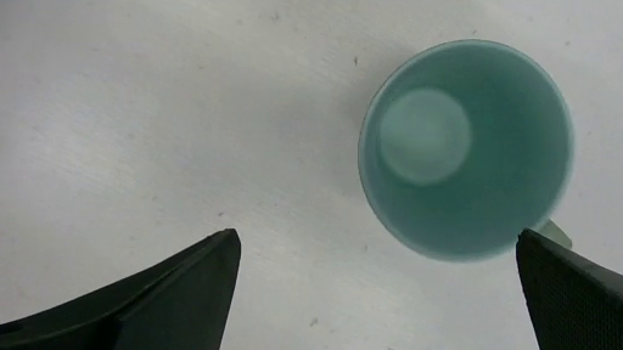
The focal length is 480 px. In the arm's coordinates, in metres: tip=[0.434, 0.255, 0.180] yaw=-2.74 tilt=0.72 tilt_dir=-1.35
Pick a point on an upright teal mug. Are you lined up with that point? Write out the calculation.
Upright teal mug: at (464, 150)
Going straight down, the gripper lands at: (335, 139)
Error right in the picture ≈ 0.082 m
Error up in the picture ≈ -0.006 m
Picture right, in the arm's axes = (cos(yaw), sin(yaw)) = (cos(-2.74), sin(-2.74)) = (-0.920, -0.391)
Picture up, in the arm's axes = (-sin(yaw), cos(yaw)) = (0.391, -0.920)
Move = error right × picture right + error up × picture up = 0.082 × (-0.920, -0.391) + (-0.006) × (0.391, -0.920) = (-0.078, -0.027) m
New position = tip + move = (0.434, 0.255) + (-0.078, -0.027) = (0.356, 0.228) m
Length of the move = √((-0.078)² + (-0.027)²) = 0.083 m
Lined up (within 0.02 m)? 0.083 ≥ 0.02, so no
